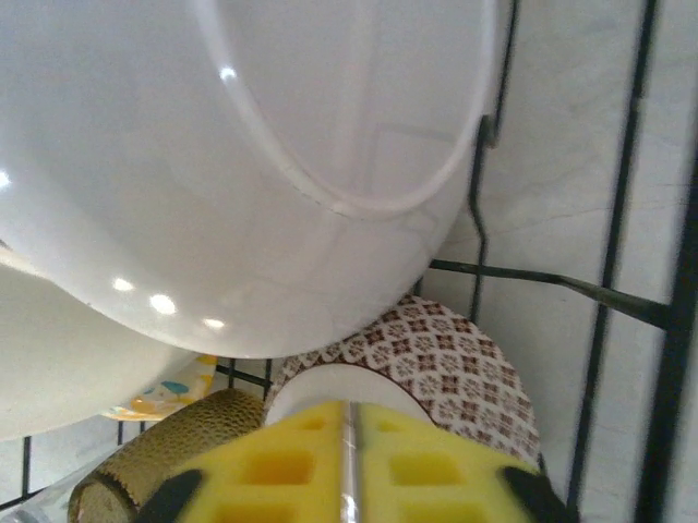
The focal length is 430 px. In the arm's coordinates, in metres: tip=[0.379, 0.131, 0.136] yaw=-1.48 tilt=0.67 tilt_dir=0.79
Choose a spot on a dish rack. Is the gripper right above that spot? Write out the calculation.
Dish rack: at (630, 304)
Spot straight below the gripper: (425, 373)
Error right in the image ≈ 0.064 m
Error up in the image ≈ 0.020 m
Image right, in the arm's axes = (cos(yaw), sin(yaw)) = (cos(-1.48), sin(-1.48)) = (0.091, -0.996)
Image up, in the arm's axes = (-sin(yaw), cos(yaw)) = (0.996, 0.091)
Move = error right × image right + error up × image up = 0.064 × (0.091, -0.996) + 0.020 × (0.996, 0.091) = (0.026, -0.062) m
Goal = tip + move = (0.379, 0.131) + (0.026, -0.062) = (0.405, 0.069) m
Distance to move = √(0.026² + (-0.062)²) = 0.067 m
Lined up (within 0.02 m)? 0.067 ≥ 0.02, so no
